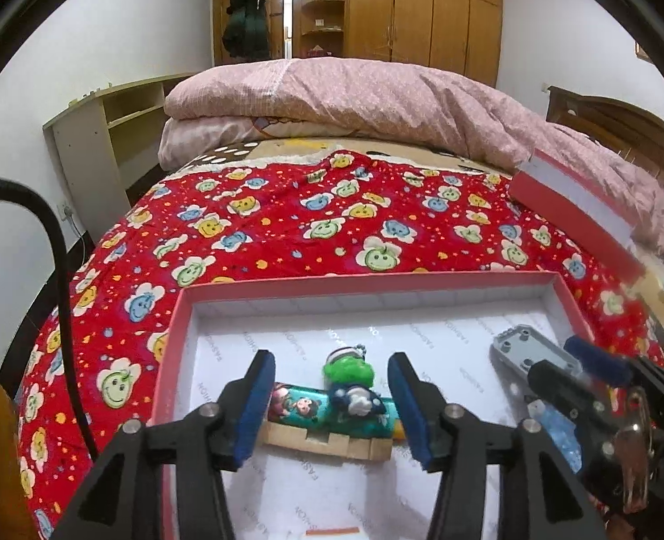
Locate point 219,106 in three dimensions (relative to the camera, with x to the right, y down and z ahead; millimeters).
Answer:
(-262, -392, 526)

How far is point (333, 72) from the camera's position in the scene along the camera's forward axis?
566 mm

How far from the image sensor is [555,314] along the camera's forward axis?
0.17m

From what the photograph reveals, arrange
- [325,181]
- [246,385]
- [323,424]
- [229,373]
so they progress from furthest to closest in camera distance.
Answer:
[325,181]
[229,373]
[323,424]
[246,385]

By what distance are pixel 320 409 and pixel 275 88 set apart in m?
0.64

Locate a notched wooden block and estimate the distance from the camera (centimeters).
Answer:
(326, 444), 11.4 centimeters

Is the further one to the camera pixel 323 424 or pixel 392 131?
pixel 392 131

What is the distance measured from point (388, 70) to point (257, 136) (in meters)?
0.38

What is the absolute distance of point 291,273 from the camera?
0.21 m

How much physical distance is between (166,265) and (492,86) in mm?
3302

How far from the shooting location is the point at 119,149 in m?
1.04

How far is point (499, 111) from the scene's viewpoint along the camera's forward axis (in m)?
0.54

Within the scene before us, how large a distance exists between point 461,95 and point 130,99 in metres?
1.46

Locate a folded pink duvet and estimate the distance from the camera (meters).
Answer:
(362, 98), 0.538 meters

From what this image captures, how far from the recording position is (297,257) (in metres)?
0.22

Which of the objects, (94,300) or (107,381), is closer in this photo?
(107,381)

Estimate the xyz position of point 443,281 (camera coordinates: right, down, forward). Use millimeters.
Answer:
(71, 7, 165)

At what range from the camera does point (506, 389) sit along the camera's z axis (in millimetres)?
141

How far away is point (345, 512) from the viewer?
0.317ft
